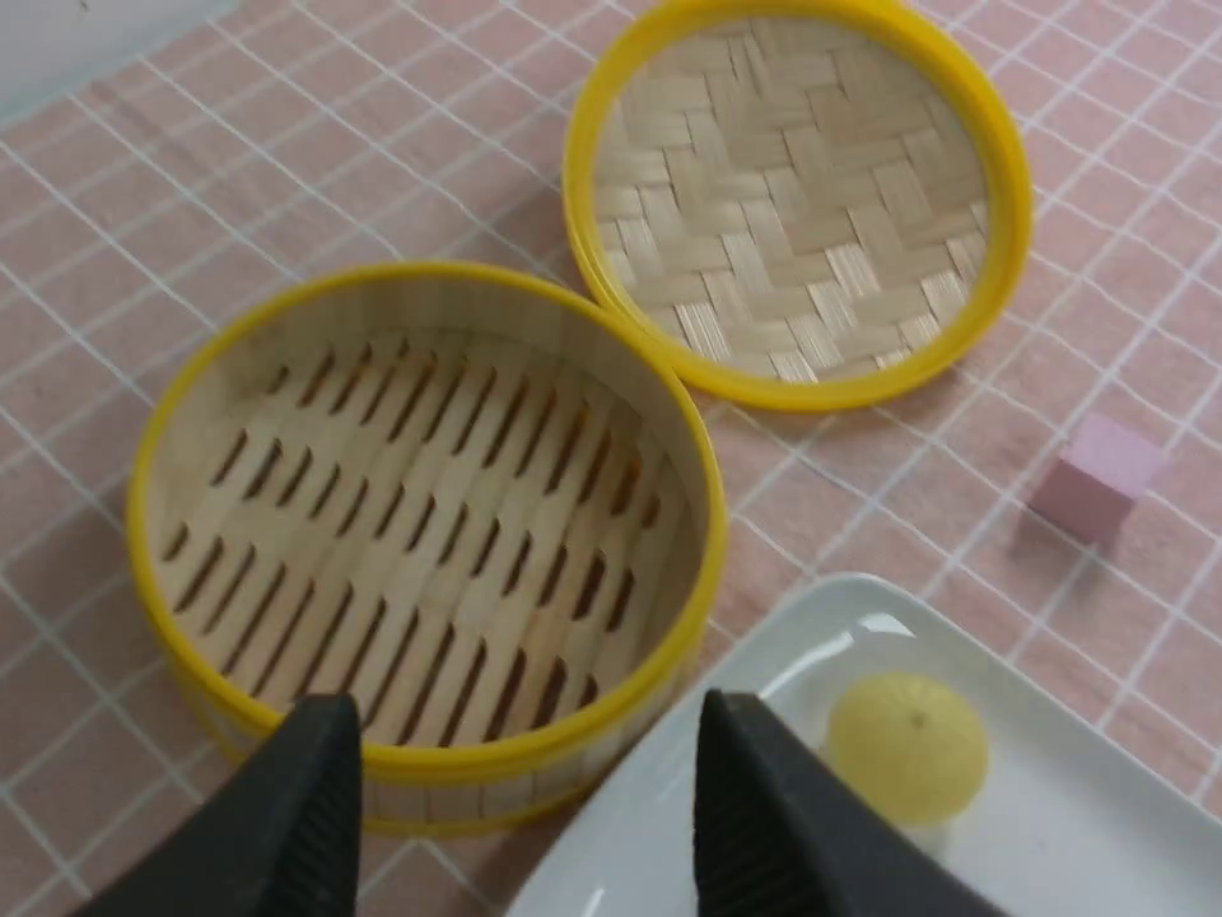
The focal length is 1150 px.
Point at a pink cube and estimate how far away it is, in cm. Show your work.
Pixel: (1109, 462)
Opposite edges: (1062, 527), (1130, 432)
Span in pixels = √((1130 − 1062)² + (527 − 432)²) = 117 px
Real span ≈ 4.9 cm
Depth = focal length × real span / span in pixels = 1150 × 4.9 / 117 = 48.2 cm
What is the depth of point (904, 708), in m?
0.409
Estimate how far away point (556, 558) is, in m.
0.462
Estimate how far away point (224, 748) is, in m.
0.426
